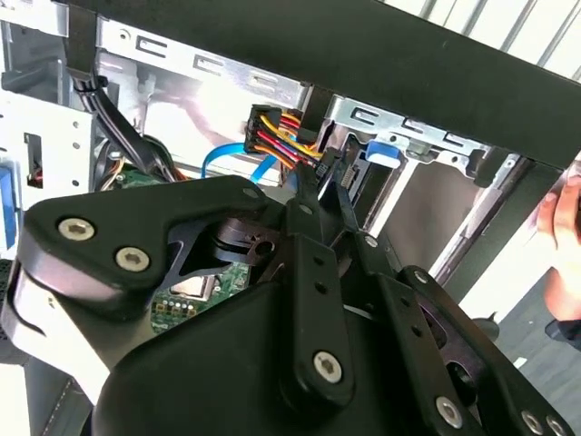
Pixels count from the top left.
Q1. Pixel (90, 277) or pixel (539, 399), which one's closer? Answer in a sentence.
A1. The nearer one is pixel (90, 277).

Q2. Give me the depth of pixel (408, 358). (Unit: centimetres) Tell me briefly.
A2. 7.8 centimetres.

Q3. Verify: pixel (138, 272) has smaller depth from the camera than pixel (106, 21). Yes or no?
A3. yes

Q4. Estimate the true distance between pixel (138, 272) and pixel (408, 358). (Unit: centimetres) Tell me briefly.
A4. Straight line: 6.0 centimetres.

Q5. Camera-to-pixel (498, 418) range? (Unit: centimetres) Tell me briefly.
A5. Approximately 8.5 centimetres.

